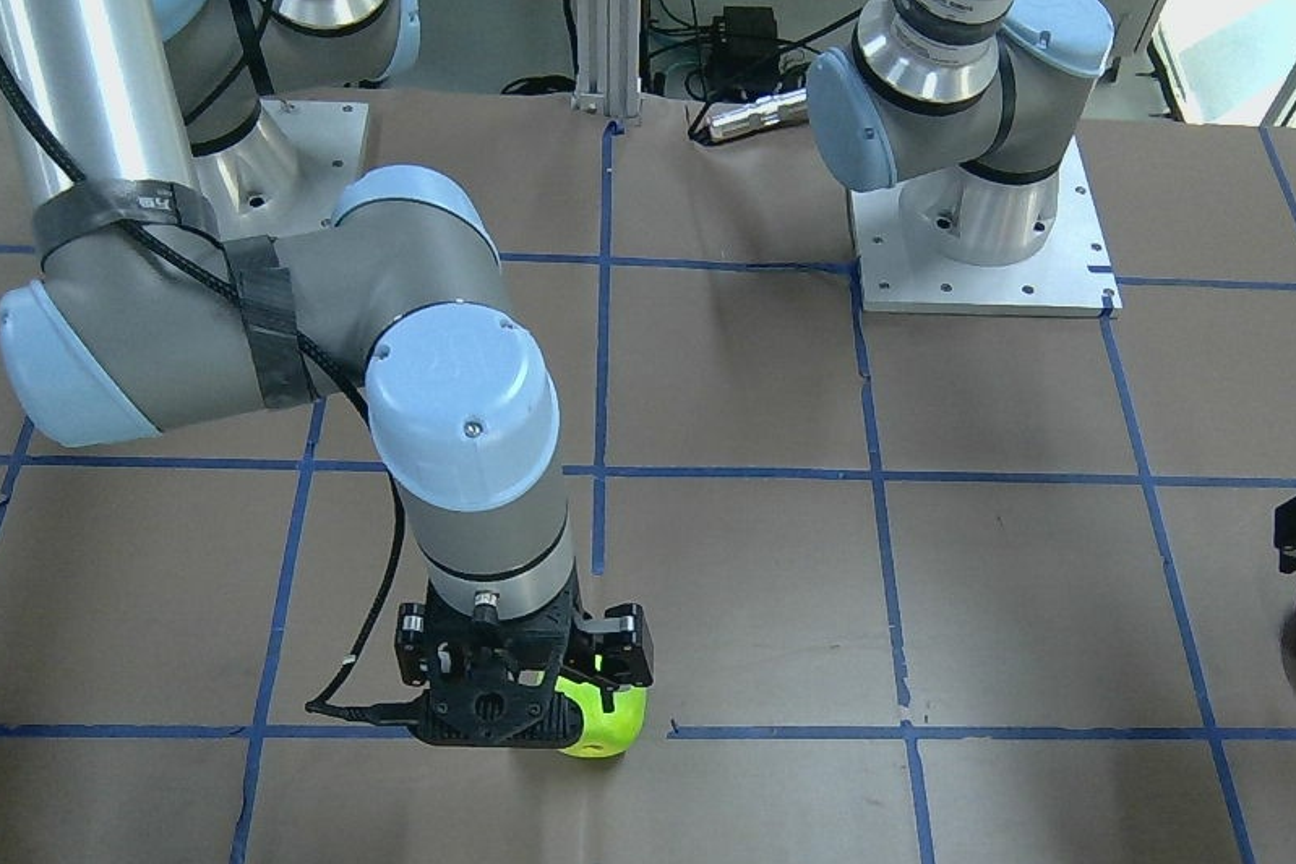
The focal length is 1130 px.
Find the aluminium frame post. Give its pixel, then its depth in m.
(609, 7), 1.090 m
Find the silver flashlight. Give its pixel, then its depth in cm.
(782, 107), 115.3 cm
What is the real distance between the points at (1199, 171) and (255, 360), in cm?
106.1
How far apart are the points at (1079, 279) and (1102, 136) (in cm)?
23.2
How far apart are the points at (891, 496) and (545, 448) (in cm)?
54.7
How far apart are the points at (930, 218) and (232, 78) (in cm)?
63.7
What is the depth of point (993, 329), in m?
1.074
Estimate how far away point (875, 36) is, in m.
0.870
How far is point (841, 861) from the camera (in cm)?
81.1
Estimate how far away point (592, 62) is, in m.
1.141
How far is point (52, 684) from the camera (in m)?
0.855
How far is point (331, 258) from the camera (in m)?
0.516
